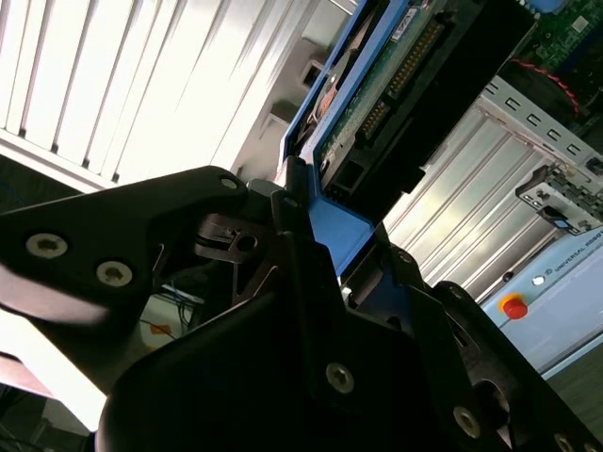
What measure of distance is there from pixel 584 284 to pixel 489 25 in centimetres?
56.7

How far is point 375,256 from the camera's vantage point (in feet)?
0.434

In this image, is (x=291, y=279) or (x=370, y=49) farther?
(x=370, y=49)

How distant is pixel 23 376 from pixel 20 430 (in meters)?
2.374

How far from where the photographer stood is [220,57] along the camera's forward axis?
41.5cm

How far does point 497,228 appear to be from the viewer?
1.708 feet

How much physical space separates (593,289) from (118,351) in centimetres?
65.5

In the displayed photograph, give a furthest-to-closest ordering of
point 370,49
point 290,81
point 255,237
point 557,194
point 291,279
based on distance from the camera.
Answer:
1. point 290,81
2. point 557,194
3. point 370,49
4. point 255,237
5. point 291,279

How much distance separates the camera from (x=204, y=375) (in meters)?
0.062

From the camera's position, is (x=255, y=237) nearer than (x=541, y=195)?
Yes

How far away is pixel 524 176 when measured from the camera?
0.481 meters

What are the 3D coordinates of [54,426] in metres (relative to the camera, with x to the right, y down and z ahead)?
(-1.257, 1.032, 1.880)

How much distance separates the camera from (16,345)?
7.0 cm

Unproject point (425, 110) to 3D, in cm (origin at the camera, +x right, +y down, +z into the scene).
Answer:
(3.9, -3.6, 11.7)

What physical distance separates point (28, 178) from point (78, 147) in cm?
116.8

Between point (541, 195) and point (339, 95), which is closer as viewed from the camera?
point (339, 95)

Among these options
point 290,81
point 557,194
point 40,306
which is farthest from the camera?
point 290,81

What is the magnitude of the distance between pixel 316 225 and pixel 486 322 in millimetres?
63

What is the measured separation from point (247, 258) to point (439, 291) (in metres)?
0.064

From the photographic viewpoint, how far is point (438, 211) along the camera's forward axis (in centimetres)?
50.8

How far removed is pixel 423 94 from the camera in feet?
0.378

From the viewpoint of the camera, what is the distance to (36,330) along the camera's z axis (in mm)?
64

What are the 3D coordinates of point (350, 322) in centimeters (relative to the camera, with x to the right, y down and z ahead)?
(1.2, 2.3, 8.7)
